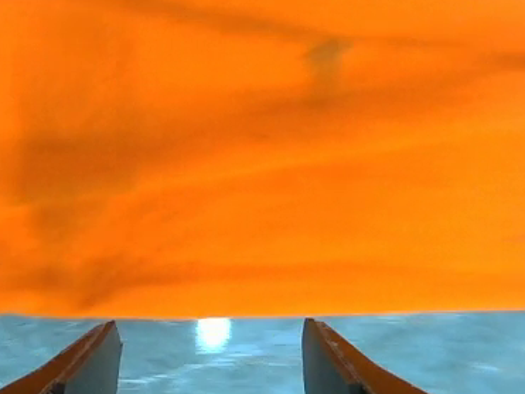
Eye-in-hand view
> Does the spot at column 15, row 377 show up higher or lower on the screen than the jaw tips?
Lower.
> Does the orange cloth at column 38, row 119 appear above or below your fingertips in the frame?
Above.
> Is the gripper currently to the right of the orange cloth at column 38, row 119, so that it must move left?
Yes.
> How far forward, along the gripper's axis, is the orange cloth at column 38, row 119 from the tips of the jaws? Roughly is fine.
Approx. 0.06 metres.
